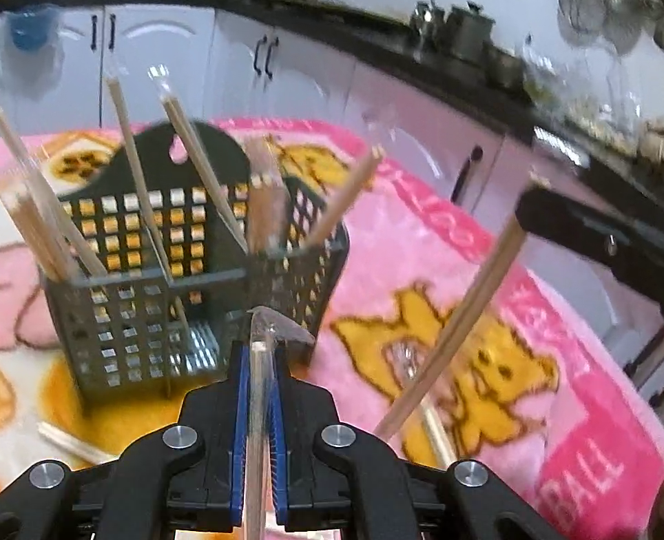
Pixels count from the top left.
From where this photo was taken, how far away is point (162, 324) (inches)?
approximately 8.9 inches

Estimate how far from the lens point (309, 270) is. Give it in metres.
approximately 0.262 metres

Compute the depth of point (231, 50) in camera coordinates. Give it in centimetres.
approximately 128.3 centimetres

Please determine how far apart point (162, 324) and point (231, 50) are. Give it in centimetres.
approximately 133.4 centimetres

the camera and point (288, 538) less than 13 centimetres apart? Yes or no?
no

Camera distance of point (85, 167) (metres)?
approximately 0.462 metres

